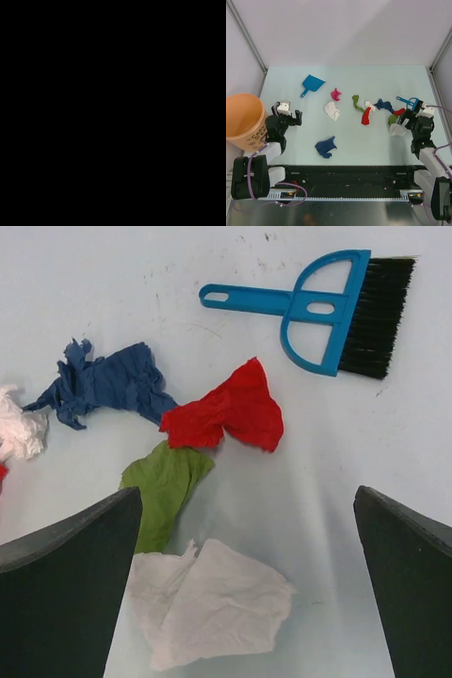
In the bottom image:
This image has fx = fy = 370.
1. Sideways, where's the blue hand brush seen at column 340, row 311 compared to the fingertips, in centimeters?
6.9 right
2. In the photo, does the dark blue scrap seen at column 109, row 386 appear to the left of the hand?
yes
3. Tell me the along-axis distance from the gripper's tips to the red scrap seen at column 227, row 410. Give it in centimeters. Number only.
9.4
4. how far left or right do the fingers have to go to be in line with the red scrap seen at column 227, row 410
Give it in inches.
0.4 left
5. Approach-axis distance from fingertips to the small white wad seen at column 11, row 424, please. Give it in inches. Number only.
4.2
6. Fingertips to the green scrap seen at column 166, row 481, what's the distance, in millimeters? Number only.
93
